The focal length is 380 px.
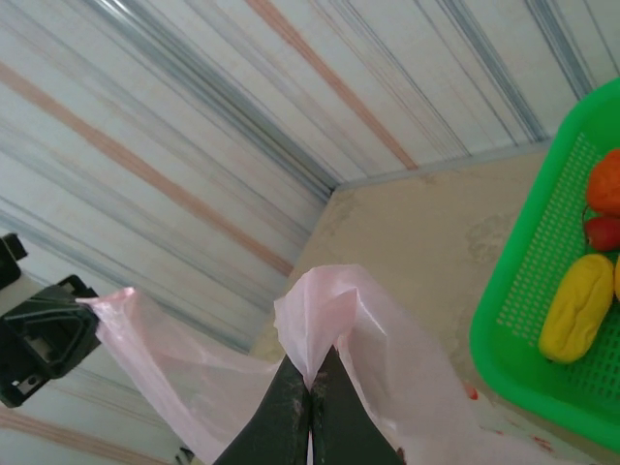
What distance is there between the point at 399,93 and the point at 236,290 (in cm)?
57.8

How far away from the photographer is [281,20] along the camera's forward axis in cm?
65.5

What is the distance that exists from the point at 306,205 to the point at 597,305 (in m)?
0.759

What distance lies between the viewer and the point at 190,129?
887 mm

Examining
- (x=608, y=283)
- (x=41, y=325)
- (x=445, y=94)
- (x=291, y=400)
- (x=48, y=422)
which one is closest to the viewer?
(x=291, y=400)

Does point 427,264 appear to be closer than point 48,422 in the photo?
Yes

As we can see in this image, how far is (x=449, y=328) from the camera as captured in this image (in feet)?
1.681

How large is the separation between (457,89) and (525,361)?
42.2 centimetres

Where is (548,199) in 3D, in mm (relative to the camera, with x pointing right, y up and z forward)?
(260, 34, 409)

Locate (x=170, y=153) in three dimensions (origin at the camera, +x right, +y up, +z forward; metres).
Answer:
(-0.310, 0.173, 0.862)

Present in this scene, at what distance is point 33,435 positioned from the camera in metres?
0.712

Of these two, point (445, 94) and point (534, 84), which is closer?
point (534, 84)

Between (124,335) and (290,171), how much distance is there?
2.595 ft

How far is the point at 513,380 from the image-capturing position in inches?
13.15

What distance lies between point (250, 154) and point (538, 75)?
2.111ft

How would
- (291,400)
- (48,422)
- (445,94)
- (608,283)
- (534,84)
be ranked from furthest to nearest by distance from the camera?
(48,422)
(445,94)
(534,84)
(608,283)
(291,400)

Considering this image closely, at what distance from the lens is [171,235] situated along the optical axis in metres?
0.859

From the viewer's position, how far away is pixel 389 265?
0.677m

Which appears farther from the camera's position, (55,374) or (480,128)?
(480,128)

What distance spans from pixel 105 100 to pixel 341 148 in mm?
521

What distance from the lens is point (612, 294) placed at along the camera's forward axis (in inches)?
14.37

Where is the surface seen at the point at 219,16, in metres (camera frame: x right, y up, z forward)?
(-0.167, 0.404, 0.718)

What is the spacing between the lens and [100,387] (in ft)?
2.534
